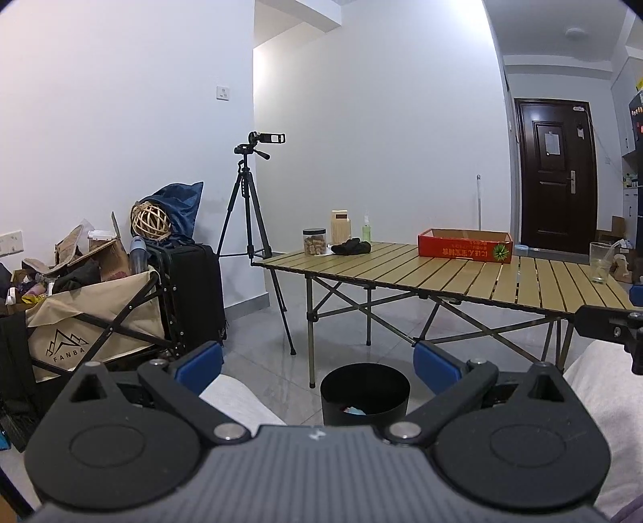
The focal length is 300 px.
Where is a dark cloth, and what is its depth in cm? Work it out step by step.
Location: (351, 246)
Edges: (330, 248), (371, 245)
Apparent span = √((371 - 330)² + (248 - 245)²) = 41 px
Actual span ≈ 15.1 cm
Distance from the camera = focal length · actual span / apparent span = 300 · 15.1 / 41 = 110.5 cm
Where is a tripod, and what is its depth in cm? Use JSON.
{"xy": [259, 215], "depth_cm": 158.1}
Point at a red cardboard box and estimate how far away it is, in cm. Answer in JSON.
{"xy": [465, 244], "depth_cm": 89.5}
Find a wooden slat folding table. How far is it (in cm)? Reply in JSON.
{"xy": [442, 274], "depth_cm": 76.5}
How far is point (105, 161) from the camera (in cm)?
108.5
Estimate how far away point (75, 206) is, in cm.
100.9
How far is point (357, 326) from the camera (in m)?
1.640
